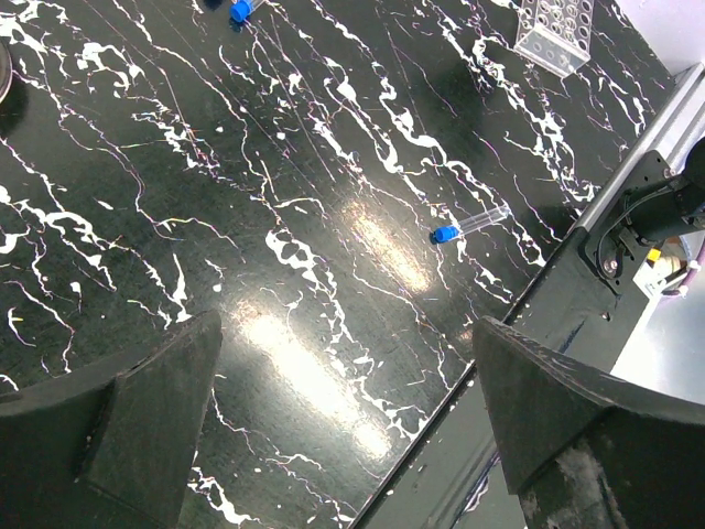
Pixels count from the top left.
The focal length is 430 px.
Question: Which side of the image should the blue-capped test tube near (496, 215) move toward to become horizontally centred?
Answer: Left

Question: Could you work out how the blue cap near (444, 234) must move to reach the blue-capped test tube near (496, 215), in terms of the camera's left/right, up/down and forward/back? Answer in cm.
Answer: Right: 5.9 cm, up: 2.2 cm, forward: 3.7 cm

